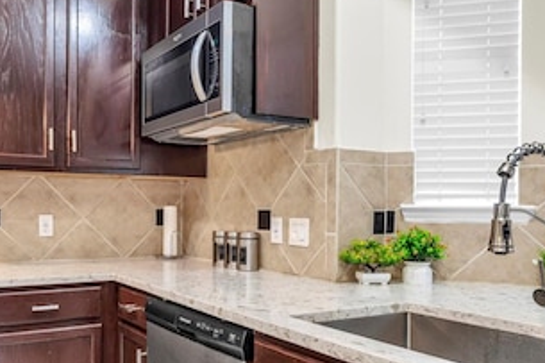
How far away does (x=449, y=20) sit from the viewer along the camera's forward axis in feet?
7.54

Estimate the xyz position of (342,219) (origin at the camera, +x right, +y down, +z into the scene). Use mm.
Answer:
(255, 148, 2138)

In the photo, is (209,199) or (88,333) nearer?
(88,333)

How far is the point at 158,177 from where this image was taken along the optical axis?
2915 mm

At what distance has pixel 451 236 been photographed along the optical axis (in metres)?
2.20

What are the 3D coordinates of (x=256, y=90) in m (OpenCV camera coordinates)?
(-0.07, -0.34, 2.09)

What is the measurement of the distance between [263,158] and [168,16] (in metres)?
0.86

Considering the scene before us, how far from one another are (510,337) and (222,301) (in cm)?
79

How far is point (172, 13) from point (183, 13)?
0.16 metres

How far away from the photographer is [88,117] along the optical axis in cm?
258

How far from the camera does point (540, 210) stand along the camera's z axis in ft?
6.79

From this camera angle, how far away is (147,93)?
2.60m

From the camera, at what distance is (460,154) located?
7.35ft

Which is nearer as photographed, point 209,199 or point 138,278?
point 138,278

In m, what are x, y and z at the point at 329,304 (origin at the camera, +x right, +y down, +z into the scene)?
(0.16, 0.37, 1.63)

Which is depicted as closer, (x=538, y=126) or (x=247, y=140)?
(x=538, y=126)

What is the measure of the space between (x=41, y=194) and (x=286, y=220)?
51.8 inches

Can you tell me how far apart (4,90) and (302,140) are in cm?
136

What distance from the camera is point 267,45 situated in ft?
6.91

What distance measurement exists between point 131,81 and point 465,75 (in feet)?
5.04

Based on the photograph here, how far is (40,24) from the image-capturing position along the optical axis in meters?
2.45
